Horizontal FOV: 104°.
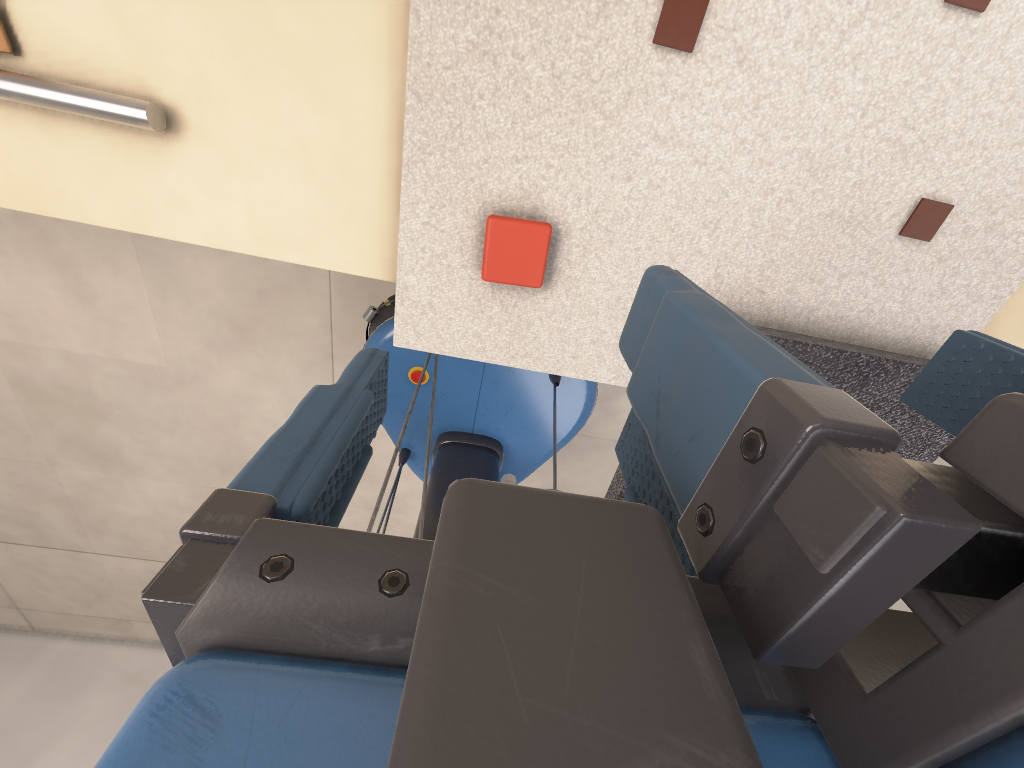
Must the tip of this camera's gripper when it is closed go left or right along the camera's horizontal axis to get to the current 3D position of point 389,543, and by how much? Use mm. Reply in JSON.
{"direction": "left", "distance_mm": 20}

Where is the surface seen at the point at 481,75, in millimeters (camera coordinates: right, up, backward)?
(-19, 196, -253)

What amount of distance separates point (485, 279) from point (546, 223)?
0.060 m

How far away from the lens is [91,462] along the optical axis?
142.0 cm

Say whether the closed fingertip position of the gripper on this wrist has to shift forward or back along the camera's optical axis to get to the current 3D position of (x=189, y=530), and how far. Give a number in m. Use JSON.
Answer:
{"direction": "back", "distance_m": 0.086}

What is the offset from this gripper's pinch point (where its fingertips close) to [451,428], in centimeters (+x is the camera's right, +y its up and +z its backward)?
(-15.0, -10.4, -84.1)

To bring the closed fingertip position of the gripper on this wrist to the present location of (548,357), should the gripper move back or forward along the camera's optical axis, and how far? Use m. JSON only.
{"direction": "forward", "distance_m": 0.195}

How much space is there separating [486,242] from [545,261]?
46 millimetres

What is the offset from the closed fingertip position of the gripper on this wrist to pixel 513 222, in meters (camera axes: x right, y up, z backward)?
(0.002, 0.122, -0.125)

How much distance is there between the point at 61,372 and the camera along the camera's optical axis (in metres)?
1.237

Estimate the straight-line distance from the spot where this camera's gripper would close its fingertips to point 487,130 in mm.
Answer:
210

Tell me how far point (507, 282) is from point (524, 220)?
46 millimetres

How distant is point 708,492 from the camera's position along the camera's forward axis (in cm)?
6.2

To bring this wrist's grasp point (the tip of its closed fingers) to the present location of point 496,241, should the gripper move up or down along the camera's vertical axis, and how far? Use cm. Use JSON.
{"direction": "up", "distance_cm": 11.1}

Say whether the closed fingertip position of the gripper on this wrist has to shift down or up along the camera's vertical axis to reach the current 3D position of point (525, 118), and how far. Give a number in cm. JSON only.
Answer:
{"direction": "up", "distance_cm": 18.3}

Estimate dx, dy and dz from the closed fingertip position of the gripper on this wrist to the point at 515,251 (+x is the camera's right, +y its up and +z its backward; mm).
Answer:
(3, 105, -135)

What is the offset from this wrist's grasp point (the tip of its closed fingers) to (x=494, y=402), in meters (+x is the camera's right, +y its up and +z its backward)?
(-0.041, -0.037, -0.801)

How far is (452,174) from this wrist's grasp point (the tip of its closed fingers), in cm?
20.2

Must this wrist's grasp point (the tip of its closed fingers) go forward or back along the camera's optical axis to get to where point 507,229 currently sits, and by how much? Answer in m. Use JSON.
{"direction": "forward", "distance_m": 0.127}

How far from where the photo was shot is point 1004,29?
0.240m
